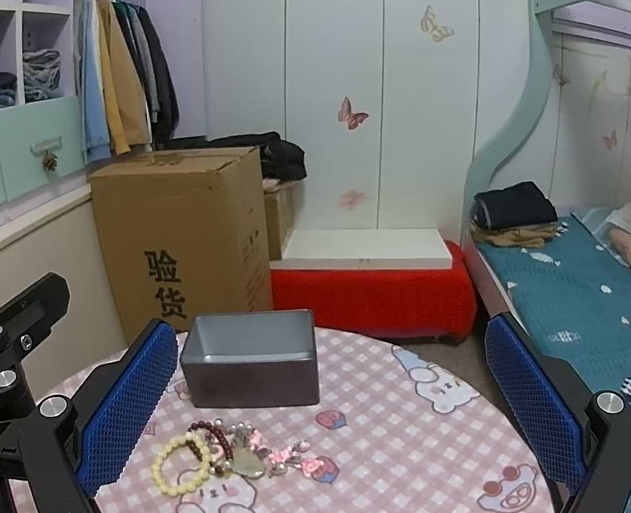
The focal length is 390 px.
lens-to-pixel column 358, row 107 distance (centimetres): 153
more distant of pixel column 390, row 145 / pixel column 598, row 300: pixel column 390, row 145
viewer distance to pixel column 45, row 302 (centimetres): 13
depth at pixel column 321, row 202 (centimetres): 172
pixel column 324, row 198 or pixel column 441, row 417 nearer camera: pixel column 441, row 417
